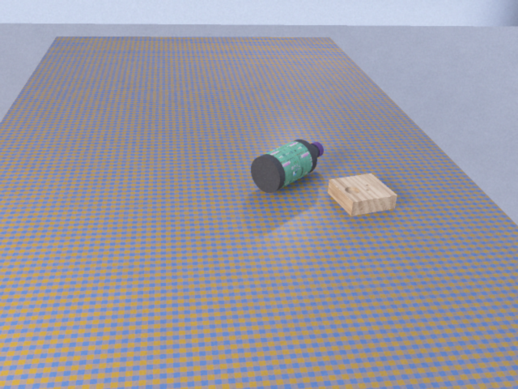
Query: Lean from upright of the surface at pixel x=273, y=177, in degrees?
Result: About 0°
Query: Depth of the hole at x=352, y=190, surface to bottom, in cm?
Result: About 0.7 centimeters
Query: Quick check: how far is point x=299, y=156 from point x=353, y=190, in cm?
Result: About 11.4 centimeters
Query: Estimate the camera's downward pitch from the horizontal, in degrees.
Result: About 29°
